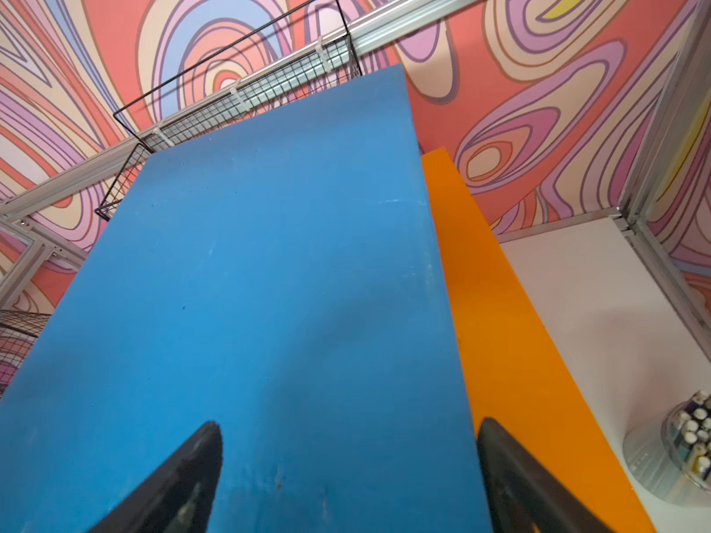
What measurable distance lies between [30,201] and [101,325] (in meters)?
0.652

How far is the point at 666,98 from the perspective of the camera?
1.423ft

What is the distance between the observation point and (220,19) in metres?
0.391

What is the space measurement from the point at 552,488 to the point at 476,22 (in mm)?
484

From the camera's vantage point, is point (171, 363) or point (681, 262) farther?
point (681, 262)

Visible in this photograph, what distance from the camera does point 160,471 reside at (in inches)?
2.88

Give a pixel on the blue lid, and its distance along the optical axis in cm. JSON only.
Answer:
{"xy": [264, 382], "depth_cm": 12.3}

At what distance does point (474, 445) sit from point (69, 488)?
164 mm

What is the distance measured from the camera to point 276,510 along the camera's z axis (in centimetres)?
9.8

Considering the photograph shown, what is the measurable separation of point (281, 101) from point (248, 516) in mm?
465

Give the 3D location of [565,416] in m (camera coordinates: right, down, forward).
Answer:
(0.126, 0.084, 0.180)

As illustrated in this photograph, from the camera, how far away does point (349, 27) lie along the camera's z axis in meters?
0.390

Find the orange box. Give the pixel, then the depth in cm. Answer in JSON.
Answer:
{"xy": [553, 422], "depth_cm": 18.0}

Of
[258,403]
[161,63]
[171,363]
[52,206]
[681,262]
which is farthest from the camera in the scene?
[52,206]

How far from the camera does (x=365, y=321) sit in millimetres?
123

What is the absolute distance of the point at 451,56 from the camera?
1.380 ft

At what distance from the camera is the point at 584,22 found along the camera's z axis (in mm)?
386

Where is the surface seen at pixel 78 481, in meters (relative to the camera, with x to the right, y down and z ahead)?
(-0.117, 0.085, 0.125)
